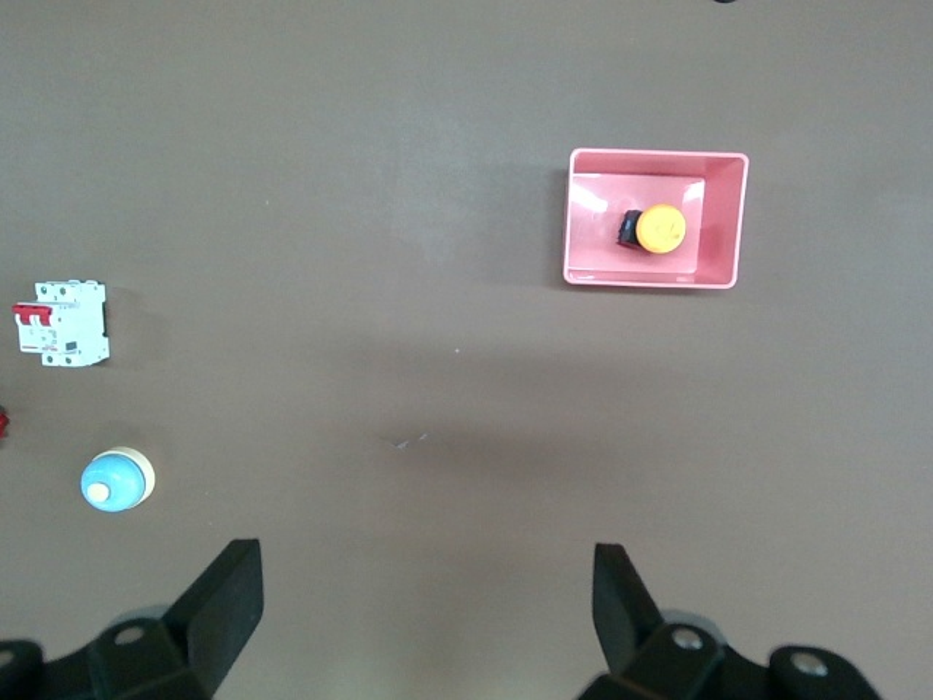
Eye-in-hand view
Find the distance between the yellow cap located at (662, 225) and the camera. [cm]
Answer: Looking through the camera, the yellow cap located at (662, 225) is about 44.8 centimeters away.
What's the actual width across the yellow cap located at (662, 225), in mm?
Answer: A grasp on the yellow cap located at (662, 225) requires a jaw opening of about 40 millimeters.
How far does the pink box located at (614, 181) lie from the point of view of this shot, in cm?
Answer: The pink box located at (614, 181) is at a depth of 52.0 centimeters.
